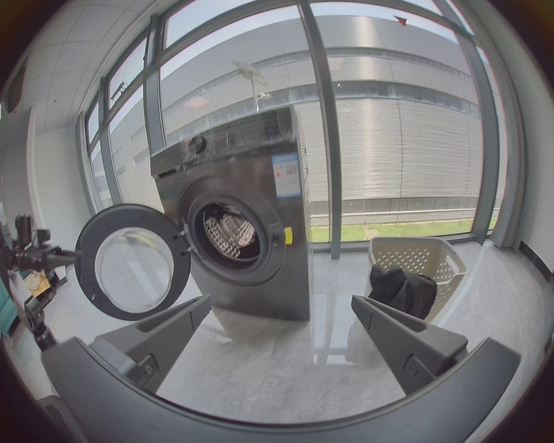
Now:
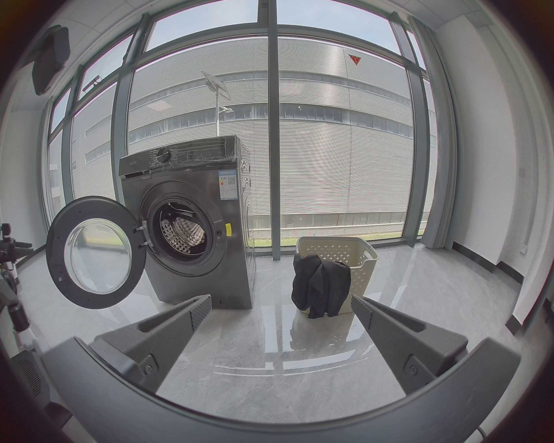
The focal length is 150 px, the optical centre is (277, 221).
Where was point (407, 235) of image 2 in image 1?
[477, 229]
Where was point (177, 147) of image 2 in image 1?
[213, 131]
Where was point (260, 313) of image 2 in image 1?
[318, 326]
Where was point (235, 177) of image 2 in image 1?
[296, 165]
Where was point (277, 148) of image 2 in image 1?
[335, 127]
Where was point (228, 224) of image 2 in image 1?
[287, 228]
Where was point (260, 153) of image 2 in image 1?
[313, 134]
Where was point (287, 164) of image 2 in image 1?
[346, 145]
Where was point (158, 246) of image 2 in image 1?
[204, 252]
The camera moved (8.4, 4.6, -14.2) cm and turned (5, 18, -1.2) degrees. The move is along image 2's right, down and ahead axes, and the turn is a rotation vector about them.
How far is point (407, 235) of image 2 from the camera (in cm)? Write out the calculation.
In image 1: (477, 229)
Lens distortion: too large to triangulate
Depth ≈ 135.3 cm
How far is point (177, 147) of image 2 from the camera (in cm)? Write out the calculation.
In image 1: (213, 131)
Lens distortion: too large to triangulate
Depth ≈ 46.8 cm
